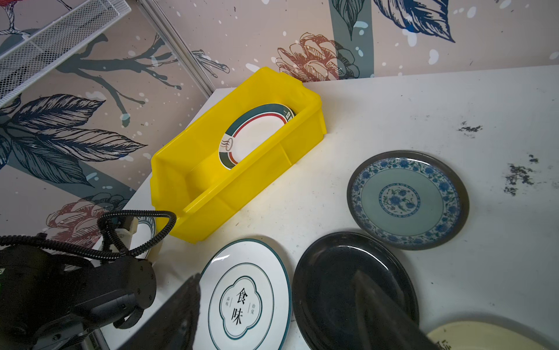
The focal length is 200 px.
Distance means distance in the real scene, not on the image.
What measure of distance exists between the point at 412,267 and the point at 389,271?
0.107 ft

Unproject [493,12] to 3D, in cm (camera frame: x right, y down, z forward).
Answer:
(35.6, -24.7, 32.2)

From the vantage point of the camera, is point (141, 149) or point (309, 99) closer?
point (309, 99)

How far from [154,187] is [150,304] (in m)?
0.220

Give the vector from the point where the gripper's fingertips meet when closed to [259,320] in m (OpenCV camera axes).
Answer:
(-0.028, 0.154, 0.197)

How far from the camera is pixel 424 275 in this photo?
0.246 metres

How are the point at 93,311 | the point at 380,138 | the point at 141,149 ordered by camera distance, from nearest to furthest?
the point at 93,311
the point at 380,138
the point at 141,149

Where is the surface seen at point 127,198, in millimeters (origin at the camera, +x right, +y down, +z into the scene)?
(-516, 82, 669)

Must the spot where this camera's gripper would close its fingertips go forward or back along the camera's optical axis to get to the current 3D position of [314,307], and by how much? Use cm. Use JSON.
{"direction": "forward", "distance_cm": 17.2}

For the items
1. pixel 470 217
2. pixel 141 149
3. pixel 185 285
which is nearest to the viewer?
pixel 185 285

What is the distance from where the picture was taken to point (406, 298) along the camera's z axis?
22.9 centimetres

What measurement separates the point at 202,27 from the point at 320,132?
517 mm

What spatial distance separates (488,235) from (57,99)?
91.1 centimetres

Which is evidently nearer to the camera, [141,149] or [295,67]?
[295,67]

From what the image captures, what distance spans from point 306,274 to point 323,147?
0.777 feet

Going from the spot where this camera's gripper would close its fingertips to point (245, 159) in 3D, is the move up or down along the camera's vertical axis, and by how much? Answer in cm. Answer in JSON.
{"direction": "up", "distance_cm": 7.3}

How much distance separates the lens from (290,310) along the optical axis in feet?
0.894

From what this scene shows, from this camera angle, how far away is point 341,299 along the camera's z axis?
0.264 meters

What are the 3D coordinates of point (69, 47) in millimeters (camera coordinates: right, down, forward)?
(-499, -278, 466)

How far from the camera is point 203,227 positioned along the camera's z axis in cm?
38.1

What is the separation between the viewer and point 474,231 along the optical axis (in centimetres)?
24.9

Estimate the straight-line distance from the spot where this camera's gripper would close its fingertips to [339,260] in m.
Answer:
0.221

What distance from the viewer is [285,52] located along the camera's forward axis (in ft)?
1.819

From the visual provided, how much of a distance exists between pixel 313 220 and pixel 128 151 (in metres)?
0.655

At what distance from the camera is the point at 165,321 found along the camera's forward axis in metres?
0.066

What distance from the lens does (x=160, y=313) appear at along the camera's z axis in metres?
0.069

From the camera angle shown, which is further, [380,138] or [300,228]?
[380,138]
